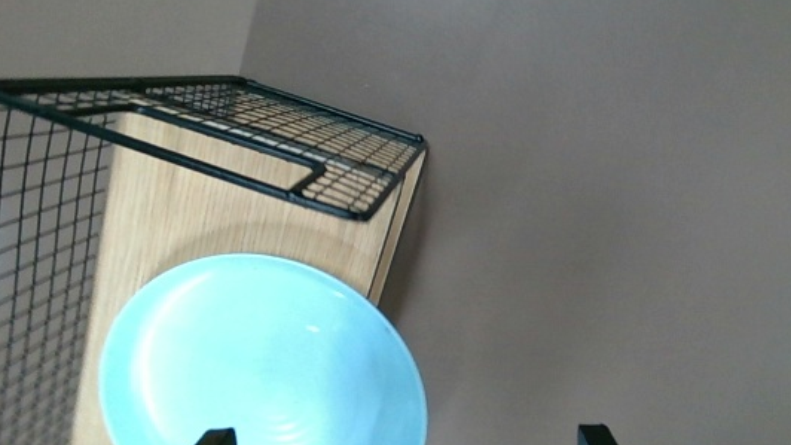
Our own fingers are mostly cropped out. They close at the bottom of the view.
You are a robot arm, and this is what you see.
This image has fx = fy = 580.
[request] What distance lies between the plate at 256,344 and the tips of the gripper?
(1) 33.4 cm (2) 18.4 cm
[reply] (2) 18.4 cm
